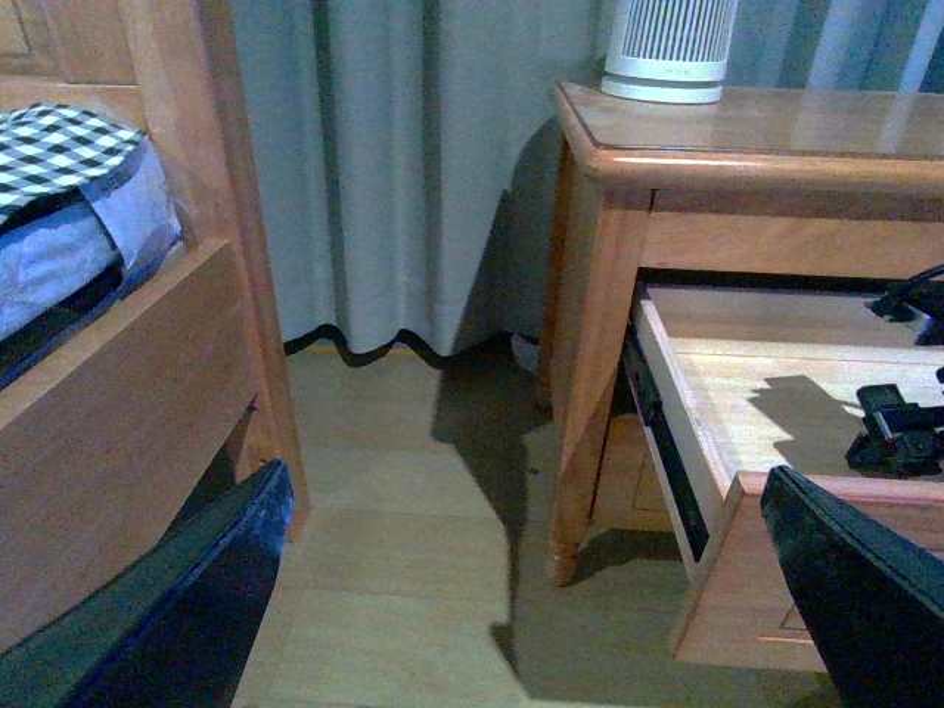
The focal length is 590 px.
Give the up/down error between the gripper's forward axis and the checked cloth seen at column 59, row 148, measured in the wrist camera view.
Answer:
up by 5 millimeters
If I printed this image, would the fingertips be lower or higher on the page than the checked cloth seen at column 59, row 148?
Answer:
lower
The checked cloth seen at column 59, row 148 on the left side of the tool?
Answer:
yes
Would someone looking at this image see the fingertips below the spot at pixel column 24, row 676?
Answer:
no
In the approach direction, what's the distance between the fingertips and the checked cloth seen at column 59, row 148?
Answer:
297 millimeters
